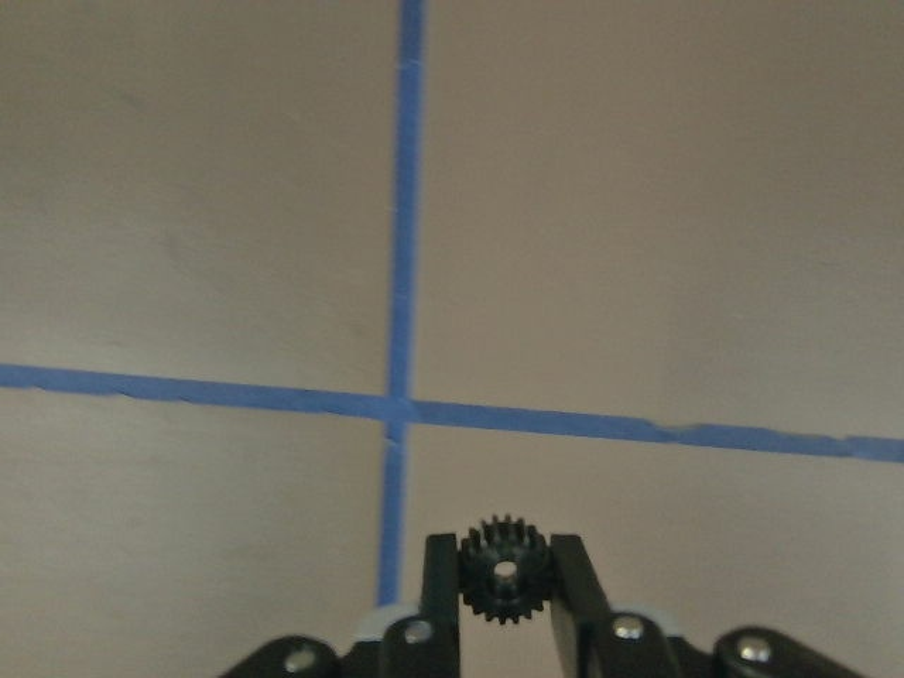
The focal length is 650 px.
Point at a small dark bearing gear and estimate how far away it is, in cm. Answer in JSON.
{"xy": [506, 565], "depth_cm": 15.3}
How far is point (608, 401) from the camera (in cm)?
27.4
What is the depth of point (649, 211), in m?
0.261
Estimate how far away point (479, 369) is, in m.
0.273
